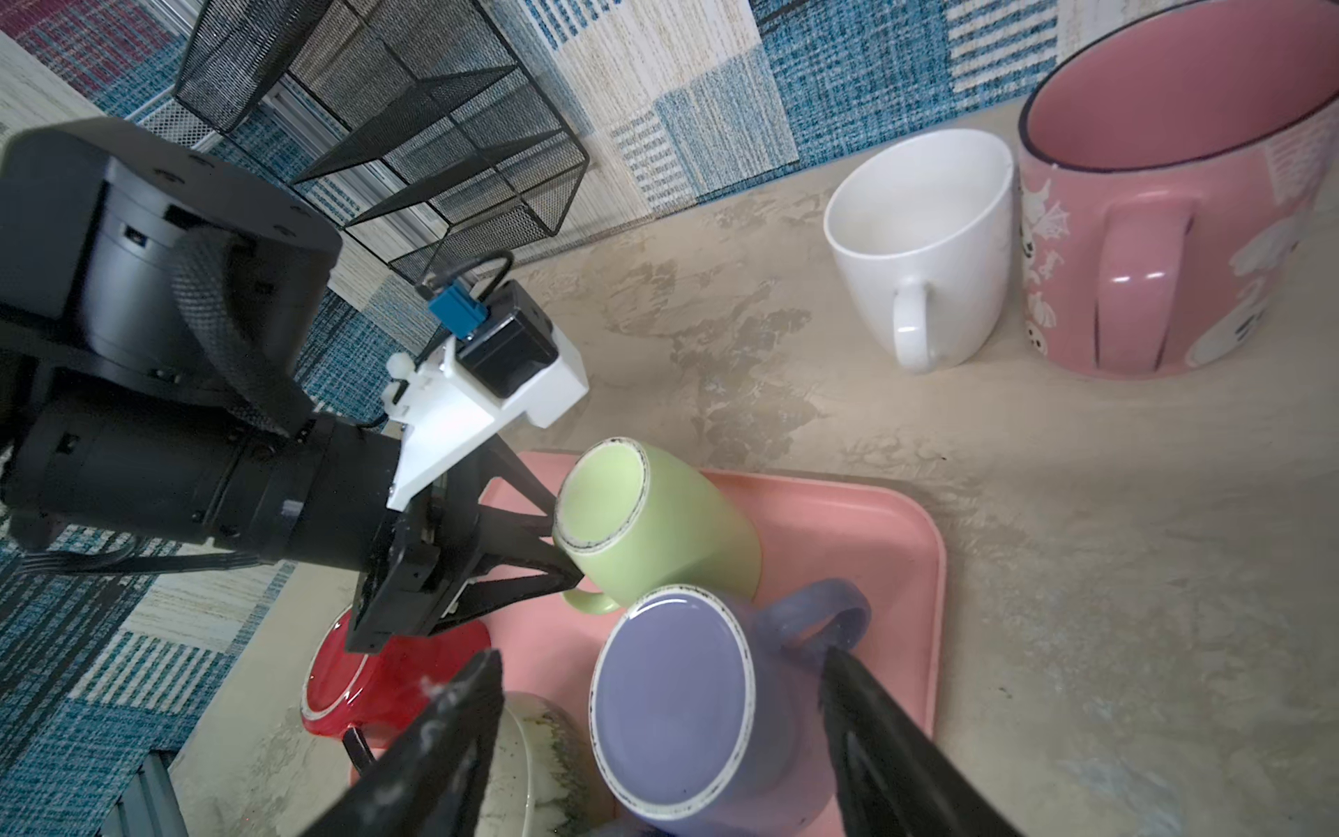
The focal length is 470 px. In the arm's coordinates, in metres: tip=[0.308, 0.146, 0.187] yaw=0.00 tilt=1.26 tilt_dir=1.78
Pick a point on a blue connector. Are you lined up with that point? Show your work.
Blue connector: pixel (457, 311)
Going straight down, the gripper lands at: (865, 777)
Error right in the picture ≈ -0.063 m
Error up in the picture ≈ 0.116 m
Picture right, in the arm's axes = (cos(yaw), sin(yaw)) = (cos(0.00), sin(0.00)) = (1.000, 0.000)
Picture up, in the arm's axes = (-sin(yaw), cos(yaw)) = (0.000, 1.000)
Move = error right × picture right + error up × picture up = -0.063 × (1.000, 0.000) + 0.116 × (0.000, 1.000) = (-0.063, 0.116) m
Target = tip + move = (0.308, 0.146) + (-0.063, 0.116) = (0.245, 0.262) m
Distance to move = √((-0.063)² + 0.116²) = 0.132 m
Lined up (within 0.02 m)? 0.132 ≥ 0.02, so no
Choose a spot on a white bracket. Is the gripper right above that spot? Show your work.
White bracket: pixel (471, 405)
Going straight down, the gripper lands at: (865, 777)
Error right in the picture ≈ -0.080 m
Error up in the picture ≈ 0.102 m
Picture right, in the arm's axes = (cos(yaw), sin(yaw)) = (cos(0.00), sin(0.00)) = (1.000, 0.000)
Picture up, in the arm's axes = (-sin(yaw), cos(yaw)) = (0.000, 1.000)
Move = error right × picture right + error up × picture up = -0.080 × (1.000, 0.000) + 0.102 × (0.000, 1.000) = (-0.080, 0.102) m
Target = tip + move = (0.308, 0.146) + (-0.080, 0.102) = (0.228, 0.248) m
Distance to move = √((-0.080)² + 0.102²) = 0.130 m
Lined up (within 0.02 m)? 0.130 ≥ 0.02, so no
